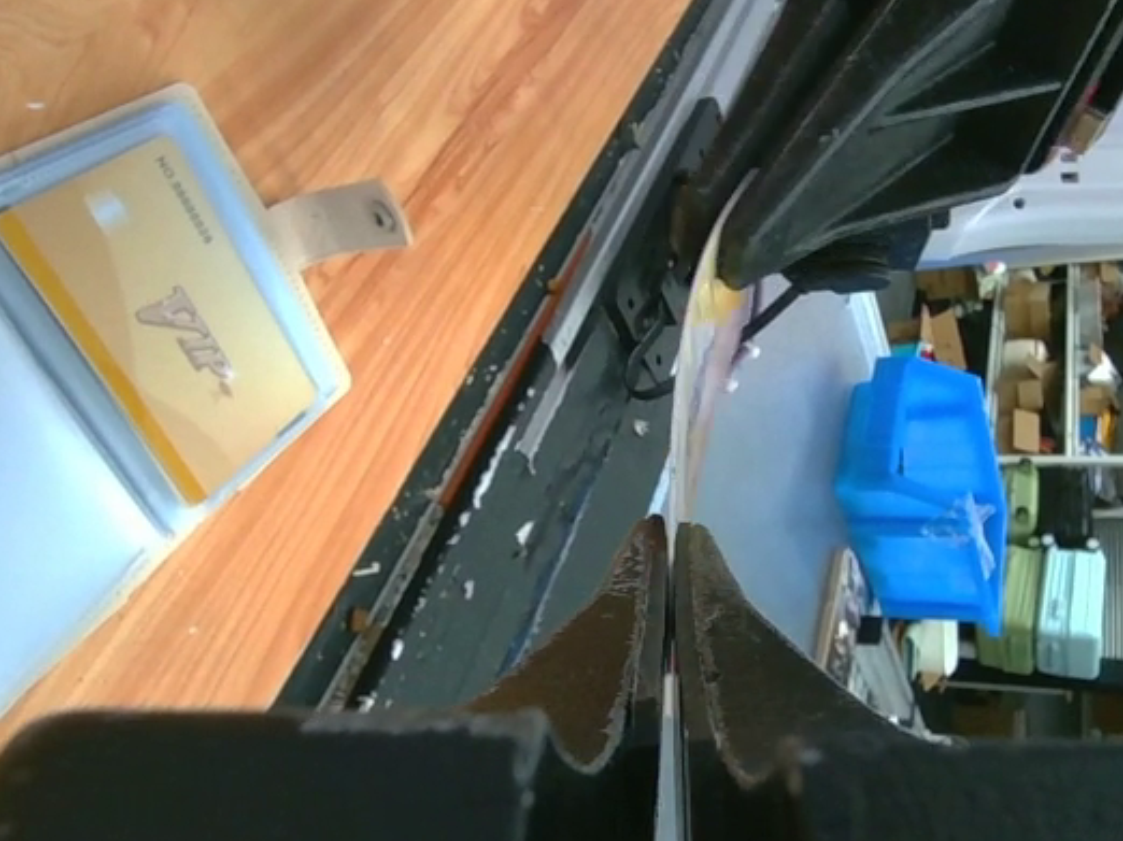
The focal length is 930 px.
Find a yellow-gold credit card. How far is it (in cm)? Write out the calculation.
Position in the image: (115, 239)
Edge pixels: (77, 176), (268, 446)
Size in pixels = sqrt((268 - 77)**2 + (446 - 176)**2) = 331 px
Physical size ~ 8.6 cm
Distance from the camera = focal length * physical size / size in pixels = 930 * 8.6 / 331 = 24.2 cm
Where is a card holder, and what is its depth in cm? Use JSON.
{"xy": [37, 379], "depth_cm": 21.7}
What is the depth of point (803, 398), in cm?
75.0
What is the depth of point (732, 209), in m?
0.157
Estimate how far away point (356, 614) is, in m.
0.321
